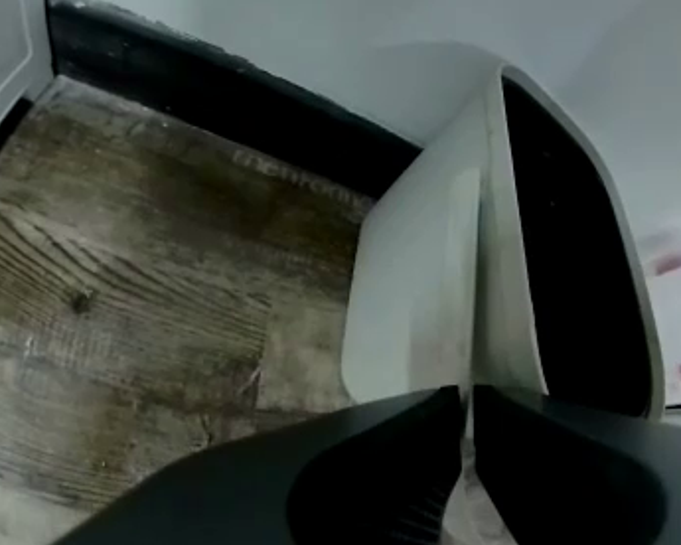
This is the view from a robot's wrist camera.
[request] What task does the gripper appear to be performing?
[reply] The gripper appears to be handling a white, open-topped container that resembles a bin.
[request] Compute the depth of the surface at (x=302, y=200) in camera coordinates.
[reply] 0.330 m
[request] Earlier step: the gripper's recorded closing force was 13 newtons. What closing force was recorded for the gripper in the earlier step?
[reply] 13 newtons.
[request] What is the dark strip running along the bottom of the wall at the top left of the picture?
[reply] A black baseboard.
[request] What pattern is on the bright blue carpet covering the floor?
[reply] The floor is not covered with bright blue carpet; it has a brownish-grey wood-look surface.
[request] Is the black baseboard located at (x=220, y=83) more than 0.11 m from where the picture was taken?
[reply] yes
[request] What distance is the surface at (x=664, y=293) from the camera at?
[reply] 0.280 m
